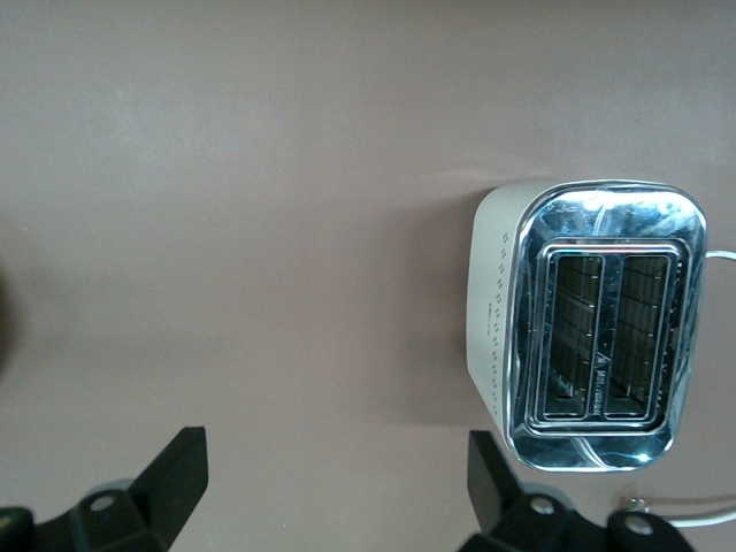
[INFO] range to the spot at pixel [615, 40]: 48cm.
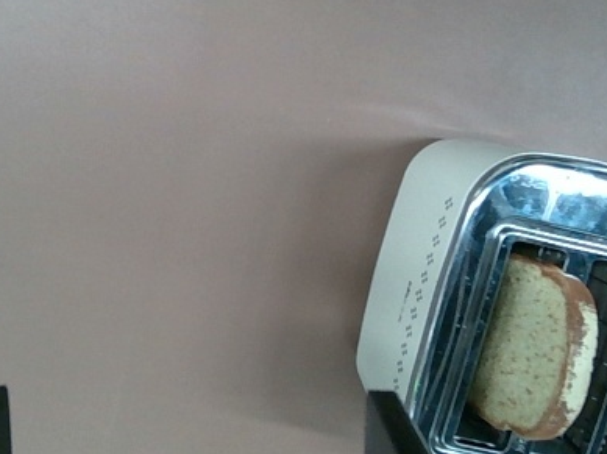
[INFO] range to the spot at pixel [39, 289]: 55cm.
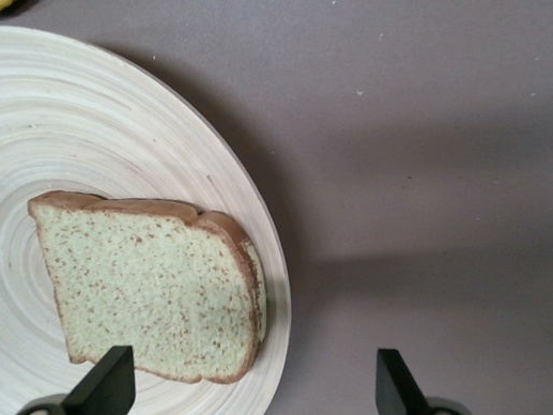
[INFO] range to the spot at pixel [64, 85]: 22cm.
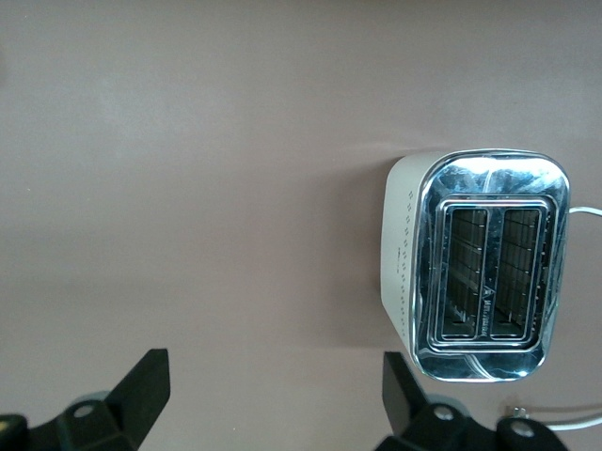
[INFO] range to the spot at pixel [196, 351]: 58cm.
